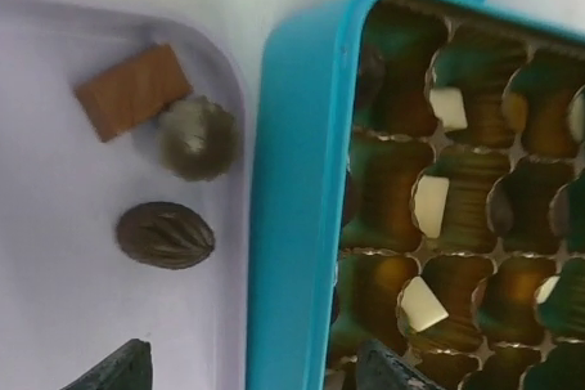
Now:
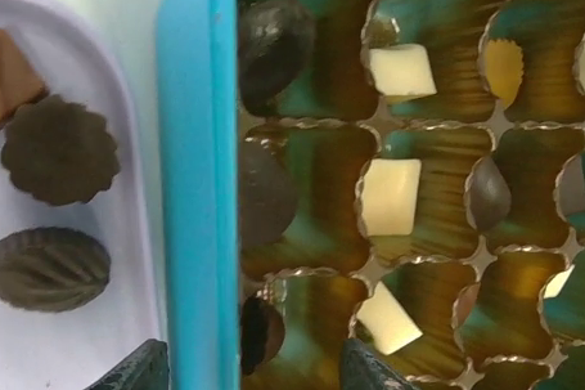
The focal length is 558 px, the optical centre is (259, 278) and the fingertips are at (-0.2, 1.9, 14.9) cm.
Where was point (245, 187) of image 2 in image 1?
[348, 176]
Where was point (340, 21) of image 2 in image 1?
[404, 65]
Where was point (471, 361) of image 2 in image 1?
[485, 338]
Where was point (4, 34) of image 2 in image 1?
[169, 48]
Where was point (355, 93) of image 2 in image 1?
[411, 119]
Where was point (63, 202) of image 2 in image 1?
[194, 180]
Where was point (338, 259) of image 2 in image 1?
[392, 245]
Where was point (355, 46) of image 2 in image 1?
[419, 84]
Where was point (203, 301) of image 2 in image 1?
[301, 264]
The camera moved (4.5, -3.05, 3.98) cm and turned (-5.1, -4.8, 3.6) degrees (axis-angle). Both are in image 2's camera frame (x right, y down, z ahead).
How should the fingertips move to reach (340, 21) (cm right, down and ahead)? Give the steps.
In image 1: (404, 65)
Lens distortion: small
Corrected for the turn = (404, 65) rotated by (5.1, 4.8, -3.6) degrees = (446, -11)
Parallax in x = 446 − 340 = 106 px
Pixels from centre = 446 − 259 = 187 px
Depth = (focal length × move right − pixels from centre × move ahead) ÷ parallax = (558 × 4.5 − 187 × 3.98) ÷ 106 = (2511 − 744.26) ÷ 106 = 1766.74 ÷ 106 = 16.7 cm
Right of the camera = (x − centre x) × depth ÷ focal length = (340 − 259) × 16.7 ÷ 558 = 2.4 cm
Down from the camera = (y − centre y) × depth ÷ focal length = (21 − 278) × 16.7 ÷ 558 = -7.7 cm
From the fingertips = (right, down, depth) − fingertips = (2.4, -7.7, 16.7) − (-0.2, 1.9, 14.9) = (2.6, -9.6, 1.8) cm
Between the fingers? no
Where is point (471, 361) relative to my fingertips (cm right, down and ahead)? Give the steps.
In image 1: (485, 338)
Lens distortion: small
Corrected for the turn = (485, 338) rotated by (5.1, 4.8, -3.6) degrees = (542, 273)
Parallax in y = 273 − 361 = -88 px
Pixels from centre = 273 − 278 = -5 px
Depth = (focal length × move down − pixels from centre × move ahead) ÷ parallax = (558 × (-3.05) − (-5) × 3.98) ÷ (-88) = (-1701.9 − (-19.9)) ÷ (-88) = -1682 ÷ (-88) = 19.1 cm
Right of the camera = (x − centre x) × depth ÷ focal length = (471 − 259) × 19.1 ÷ 558 = 7.3 cm
Down from the camera = (y − centre y) × depth ÷ focal length = (361 − 278) × 19.1 ÷ 558 = 2.8 cm
From the fingertips = (right, down, depth) − fingertips = (7.3, 2.8, 19.1) − (-0.2, 1.9, 14.9) = (7.5, 0.9, 4.2) cm
Between the fingers? no
